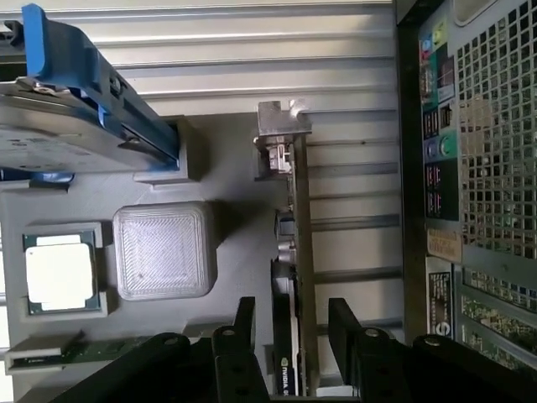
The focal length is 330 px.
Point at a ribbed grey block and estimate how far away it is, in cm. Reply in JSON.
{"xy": [163, 250], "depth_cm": 9.5}
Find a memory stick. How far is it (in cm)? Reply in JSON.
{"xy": [94, 351], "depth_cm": 22.2}
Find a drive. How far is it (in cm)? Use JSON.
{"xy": [58, 125], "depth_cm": 11.0}
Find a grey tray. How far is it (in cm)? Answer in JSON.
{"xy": [234, 168], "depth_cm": 23.6}
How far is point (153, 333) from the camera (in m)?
0.234
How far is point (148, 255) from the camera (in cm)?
9.5
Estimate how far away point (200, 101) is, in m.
0.242
